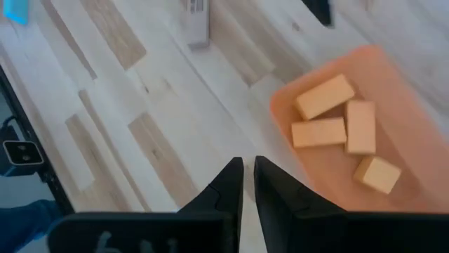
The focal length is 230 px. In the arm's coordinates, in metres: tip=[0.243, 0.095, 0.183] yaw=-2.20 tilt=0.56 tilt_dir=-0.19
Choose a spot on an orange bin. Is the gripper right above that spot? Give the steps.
Orange bin: at (410, 143)
Where the gripper would land: (273, 164)
Error right in the image ~ 0.161 m
Error up in the image ~ 0.026 m
Image right, in the arm's axes = (cos(yaw), sin(yaw)) = (cos(-2.20), sin(-2.20)) = (-0.589, -0.808)
Image up, in the arm's axes = (-sin(yaw), cos(yaw)) = (0.808, -0.589)
Move = error right * image right + error up * image up = 0.161 * (-0.589, -0.808) + 0.026 * (0.808, -0.589) = (-0.074, -0.145) m
Target = tip + move = (0.243, 0.095) + (-0.074, -0.145) = (0.169, -0.050) m
Length of the move = sqrt((-0.074)**2 + (-0.145)**2) = 0.163 m
Lined up (within 0.02 m)? 0.163 >= 0.02, so no
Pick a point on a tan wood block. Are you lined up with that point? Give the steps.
Tan wood block: at (360, 109)
Where the gripper would land: (273, 164)
Error right in the image ~ 0.105 m
Error up in the image ~ 0.065 m
Image right, in the arm's axes = (cos(yaw), sin(yaw)) = (cos(-2.20), sin(-2.20)) = (-0.589, -0.808)
Image up, in the arm's axes = (-sin(yaw), cos(yaw)) = (0.808, -0.589)
Move = error right * image right + error up * image up = 0.105 * (-0.589, -0.808) + 0.065 * (0.808, -0.589) = (-0.009, -0.123) m
Target = tip + move = (0.243, 0.095) + (-0.009, -0.123) = (0.234, -0.028) m
Length of the move = sqrt((-0.009)**2 + (-0.123)**2) = 0.123 m
Lined up (within 0.02 m)? 0.123 >= 0.02, so no
